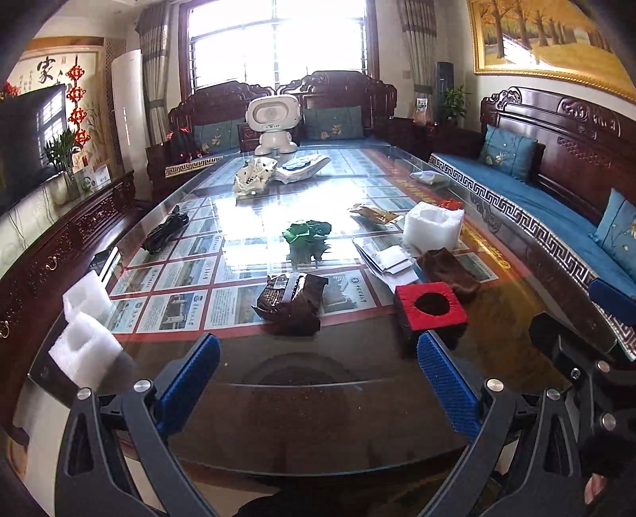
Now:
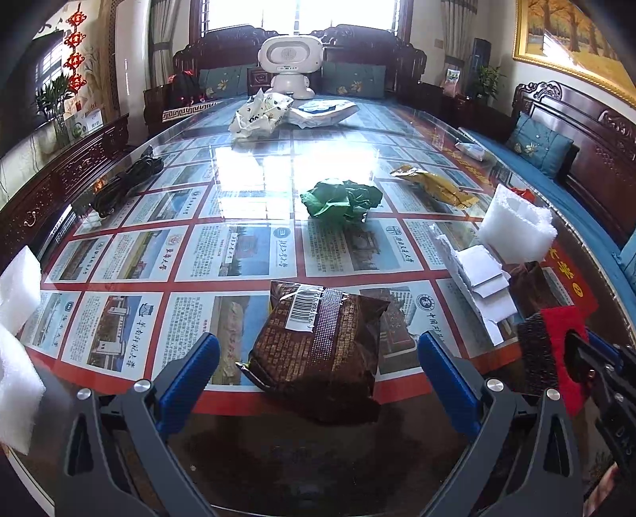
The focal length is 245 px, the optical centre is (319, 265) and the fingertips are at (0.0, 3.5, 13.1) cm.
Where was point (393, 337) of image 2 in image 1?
[332, 296]
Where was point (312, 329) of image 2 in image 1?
[284, 289]
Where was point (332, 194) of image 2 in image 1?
[300, 229]
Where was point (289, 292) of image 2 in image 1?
[275, 276]
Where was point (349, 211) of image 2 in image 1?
[308, 238]
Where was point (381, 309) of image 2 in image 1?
[323, 283]
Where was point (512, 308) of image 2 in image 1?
[414, 277]
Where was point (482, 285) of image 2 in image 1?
[392, 267]
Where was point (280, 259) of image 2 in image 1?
[273, 268]
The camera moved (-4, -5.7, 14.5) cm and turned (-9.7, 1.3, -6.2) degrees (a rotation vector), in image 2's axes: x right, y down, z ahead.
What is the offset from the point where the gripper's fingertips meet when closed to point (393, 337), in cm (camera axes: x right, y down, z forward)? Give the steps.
Match in image 1: (332, 296)
Lens distortion: small
Corrected for the turn = (332, 296) rotated by (9.7, -1.3, 6.2) degrees = (325, 255)
Parallax in y = 255 - 337 = -82 px
Pixels from centre = 255 - 265 = -10 px
Depth = (focal length × move down - pixels from centre × move ahead) / parallax = (245 × (-5.7) - (-10) × 14.5) / (-82) = (-1396.5 - (-145)) / (-82) = -1251.5 / (-82) = 15.3 cm
Right of the camera ≈ 5.0 cm
Down from the camera ≈ 4.8 cm
Offset = (right, down, depth) - fingertips = (5.0, 4.8, 15.3) - (0.0, 3.5, 13.1) = (5.0, 1.3, 2.2) cm
Would closing now pinch that exact spot? no
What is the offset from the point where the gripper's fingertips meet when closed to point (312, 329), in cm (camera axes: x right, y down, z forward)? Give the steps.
Match in image 1: (284, 289)
Lens distortion: small
Corrected for the turn = (284, 289) rotated by (9.7, -1.3, 6.2) degrees = (278, 243)
Parallax in y = 243 - 329 = -86 px
Pixels from centre = 243 - 265 = -22 px
Depth = (focal length × move down - pixels from centre × move ahead) / parallax = (245 × (-5.7) - (-22) × 14.5) / (-86) = (-1396.5 - (-319)) / (-86) = -1077.5 / (-86) = 12.5 cm
Right of the camera = (x - centre x) × depth / focal length = (312 - 319) × 12.5 / 245 = -0.4 cm
Down from the camera = (y - centre y) × depth / focal length = (329 - 265) × 12.5 / 245 = 3.3 cm
Offset = (right, down, depth) - fingertips = (-0.4, 3.3, 12.5) - (0.0, 3.5, 13.1) = (-0.4, -0.2, -0.6) cm
Would closing now pinch that exact spot? yes
